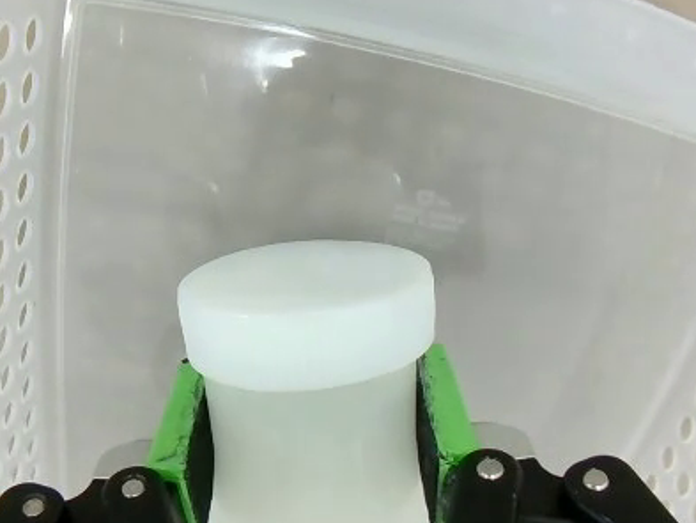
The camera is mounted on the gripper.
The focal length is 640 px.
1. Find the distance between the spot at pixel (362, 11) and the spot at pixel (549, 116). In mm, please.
91
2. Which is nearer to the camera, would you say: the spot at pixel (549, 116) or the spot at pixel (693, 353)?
spot at pixel (549, 116)
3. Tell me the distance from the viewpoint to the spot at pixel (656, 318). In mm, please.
172
